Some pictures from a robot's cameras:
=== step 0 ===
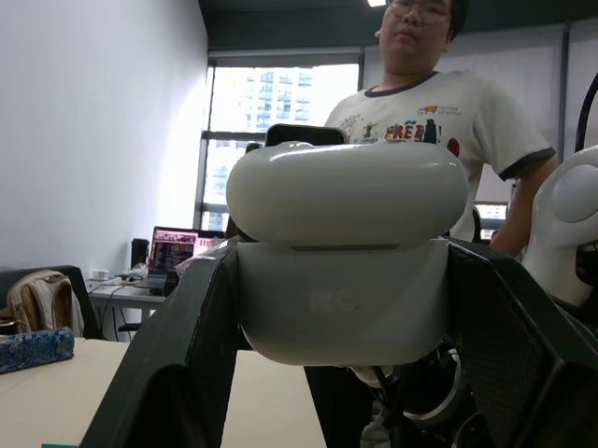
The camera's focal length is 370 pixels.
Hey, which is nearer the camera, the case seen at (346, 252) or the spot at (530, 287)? spot at (530, 287)
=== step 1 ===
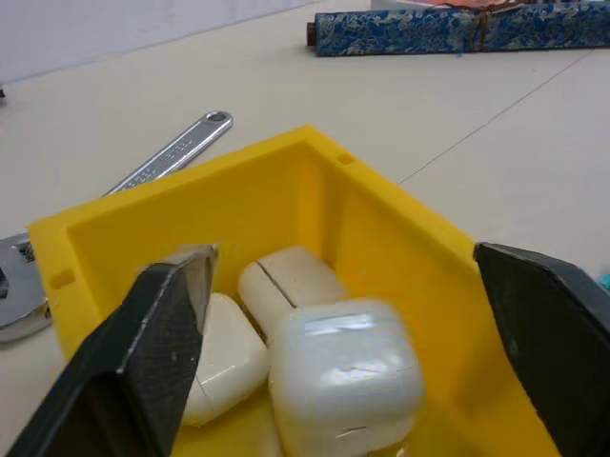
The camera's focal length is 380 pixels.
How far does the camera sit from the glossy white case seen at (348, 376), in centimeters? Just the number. 12.4
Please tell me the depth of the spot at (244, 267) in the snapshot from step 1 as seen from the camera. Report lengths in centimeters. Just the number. 19.1
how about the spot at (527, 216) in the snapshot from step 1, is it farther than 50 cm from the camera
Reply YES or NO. NO
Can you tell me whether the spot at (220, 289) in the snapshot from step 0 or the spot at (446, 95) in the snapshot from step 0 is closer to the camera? spot at (220, 289) in the snapshot from step 0
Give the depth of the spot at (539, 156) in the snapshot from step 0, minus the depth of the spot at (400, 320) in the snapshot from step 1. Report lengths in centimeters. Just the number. 64.4
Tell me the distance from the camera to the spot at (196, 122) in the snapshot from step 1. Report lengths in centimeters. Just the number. 33.5
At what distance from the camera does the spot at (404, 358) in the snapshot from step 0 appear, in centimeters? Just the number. 8.8
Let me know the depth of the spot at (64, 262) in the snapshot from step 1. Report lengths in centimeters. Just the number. 12.4
